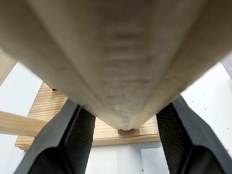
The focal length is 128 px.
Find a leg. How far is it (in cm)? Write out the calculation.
Pixel: (121, 47)
Edge pixels: (4, 50), (231, 50)
Apparent size = 231 - 4 = 227 px
Real size ≈ 7.1 cm
Depth = focal length * real size / apparent size = 128 * 7.1 / 227 = 4.0 cm
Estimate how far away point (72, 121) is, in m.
0.061
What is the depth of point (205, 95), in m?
0.231
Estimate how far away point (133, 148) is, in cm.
19.1
